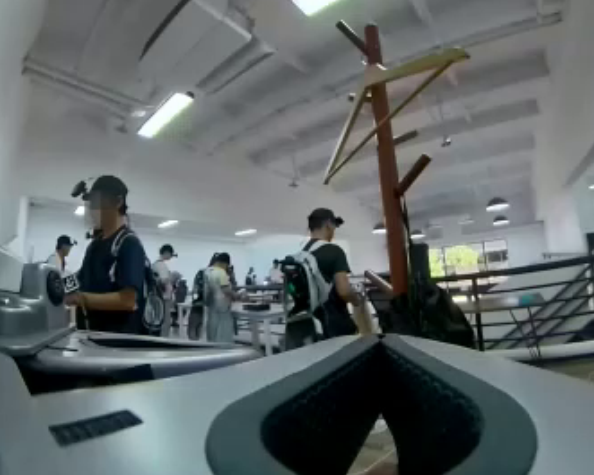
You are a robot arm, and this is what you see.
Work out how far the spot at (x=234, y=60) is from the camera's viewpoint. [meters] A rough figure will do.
1.89
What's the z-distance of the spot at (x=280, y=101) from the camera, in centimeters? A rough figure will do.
321
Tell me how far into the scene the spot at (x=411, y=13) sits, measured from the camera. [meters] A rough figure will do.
1.77
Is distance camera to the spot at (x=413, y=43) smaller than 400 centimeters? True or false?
True
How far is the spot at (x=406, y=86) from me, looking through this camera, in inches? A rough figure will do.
115
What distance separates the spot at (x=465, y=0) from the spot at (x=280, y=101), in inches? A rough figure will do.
93
